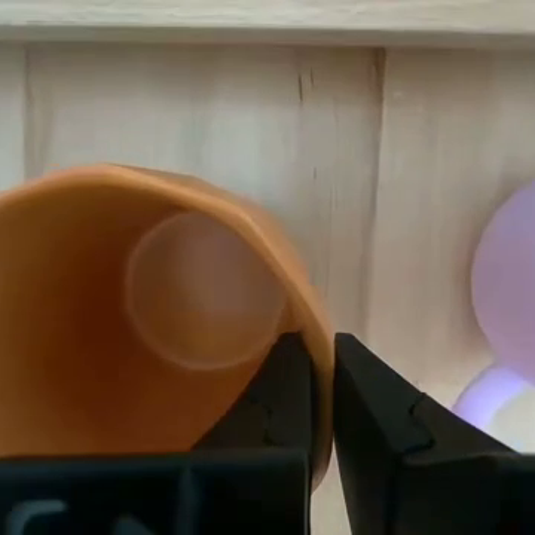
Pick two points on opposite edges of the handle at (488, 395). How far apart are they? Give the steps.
Physical size: about 1.4 cm
Edge pixels: (473, 379), (500, 407)
Size in pixels = sqrt((500 - 473)^2 + (407 - 379)^2) = 39 px
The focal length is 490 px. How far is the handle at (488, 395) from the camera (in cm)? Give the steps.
Distance = focal length * physical size / size in pixels = 490 * 1.4 / 39 = 17.6 cm
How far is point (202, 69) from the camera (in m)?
0.18
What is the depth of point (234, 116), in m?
0.18
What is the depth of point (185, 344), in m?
0.17
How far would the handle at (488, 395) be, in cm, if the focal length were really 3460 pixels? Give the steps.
Distance = focal length * physical size / size in pixels = 3460 * 1.4 / 39 = 124.2 cm
